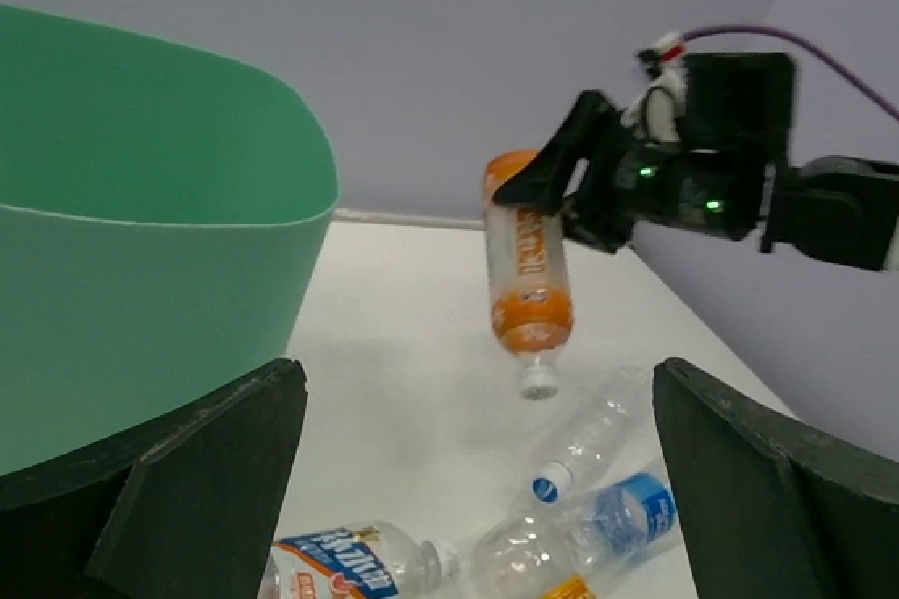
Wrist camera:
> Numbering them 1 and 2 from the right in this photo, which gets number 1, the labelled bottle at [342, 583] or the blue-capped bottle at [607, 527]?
The blue-capped bottle.
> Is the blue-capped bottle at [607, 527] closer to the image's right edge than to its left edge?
Yes.
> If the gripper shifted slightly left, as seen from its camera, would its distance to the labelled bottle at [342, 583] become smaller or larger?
Smaller.
